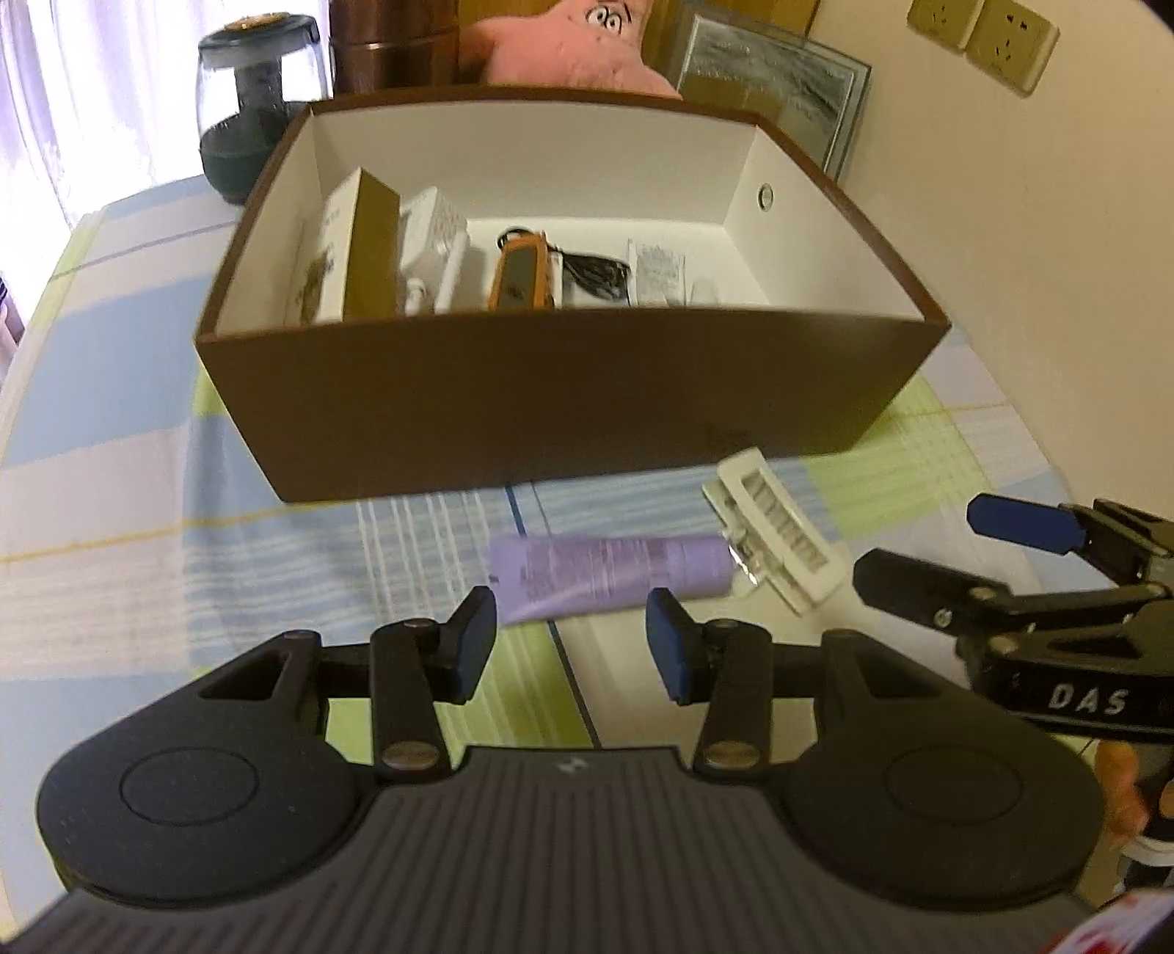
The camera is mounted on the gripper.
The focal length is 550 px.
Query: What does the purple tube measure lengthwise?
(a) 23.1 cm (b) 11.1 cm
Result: (b)
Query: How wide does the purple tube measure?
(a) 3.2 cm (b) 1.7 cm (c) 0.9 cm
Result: (a)
